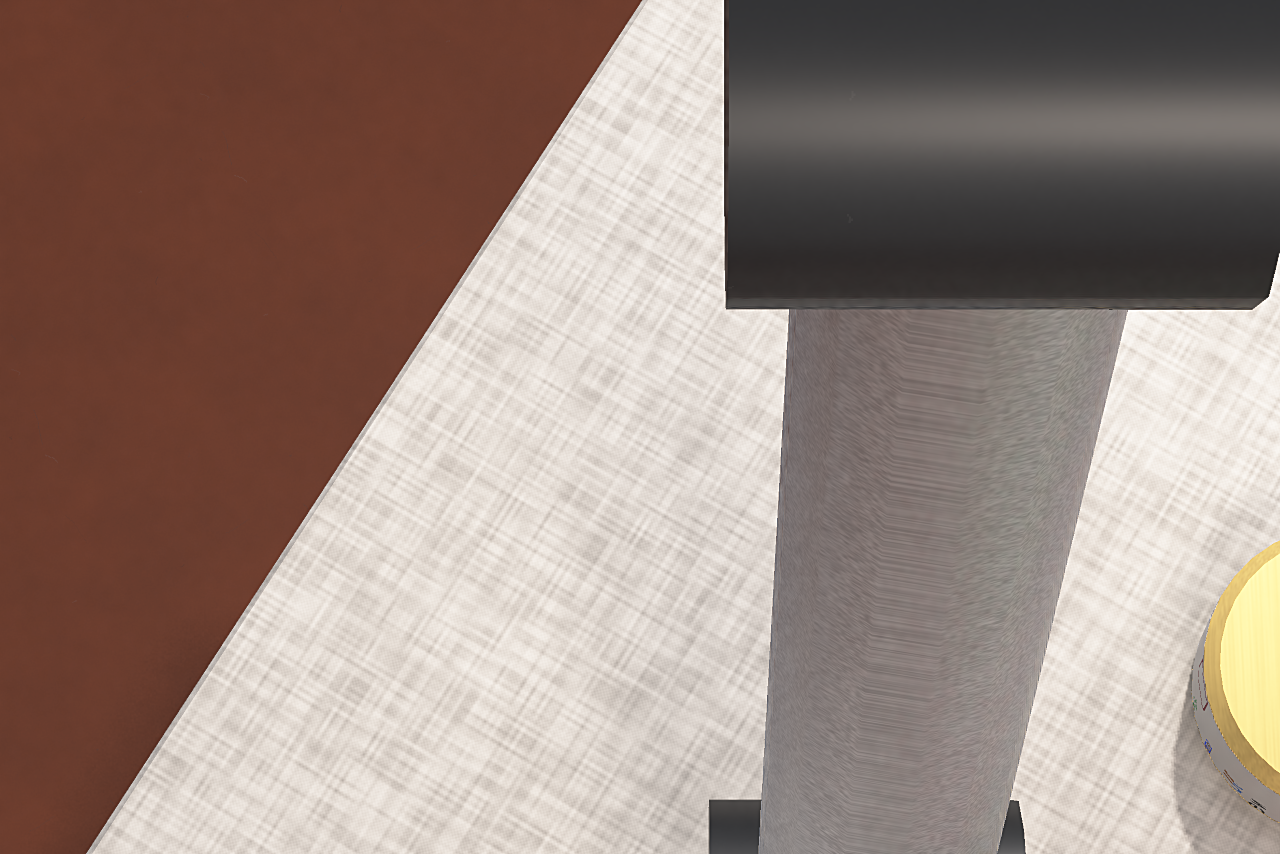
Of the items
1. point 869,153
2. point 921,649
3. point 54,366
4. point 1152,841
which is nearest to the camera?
point 869,153

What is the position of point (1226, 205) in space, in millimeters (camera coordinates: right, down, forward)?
(82, -31, 532)

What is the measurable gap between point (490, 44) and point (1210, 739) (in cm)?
100.4

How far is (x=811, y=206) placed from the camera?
533mm

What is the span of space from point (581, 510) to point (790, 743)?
1.064 ft

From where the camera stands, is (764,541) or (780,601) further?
(764,541)

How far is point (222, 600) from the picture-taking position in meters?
1.91

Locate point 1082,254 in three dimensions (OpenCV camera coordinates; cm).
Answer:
(6.3, -2.5, 53.9)

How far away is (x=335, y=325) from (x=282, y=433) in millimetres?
64

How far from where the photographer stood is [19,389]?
1.94 meters

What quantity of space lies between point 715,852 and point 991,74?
44.5cm

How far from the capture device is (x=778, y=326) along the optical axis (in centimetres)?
112.4

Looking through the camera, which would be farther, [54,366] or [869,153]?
[54,366]

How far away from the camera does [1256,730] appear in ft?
3.44

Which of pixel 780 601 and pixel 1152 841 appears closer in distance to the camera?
pixel 780 601

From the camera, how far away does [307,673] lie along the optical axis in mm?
1092

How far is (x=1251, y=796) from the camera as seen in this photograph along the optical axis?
1.06m

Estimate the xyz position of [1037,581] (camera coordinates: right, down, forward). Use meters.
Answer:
(0.073, 0.028, 0.692)

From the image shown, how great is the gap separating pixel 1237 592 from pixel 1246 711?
0.03 metres

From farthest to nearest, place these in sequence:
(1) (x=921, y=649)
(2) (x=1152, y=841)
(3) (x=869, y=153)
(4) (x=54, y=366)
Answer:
1. (4) (x=54, y=366)
2. (2) (x=1152, y=841)
3. (1) (x=921, y=649)
4. (3) (x=869, y=153)

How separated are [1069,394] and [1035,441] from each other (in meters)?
0.01

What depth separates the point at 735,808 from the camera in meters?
0.96

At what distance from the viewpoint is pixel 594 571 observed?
1.10 meters
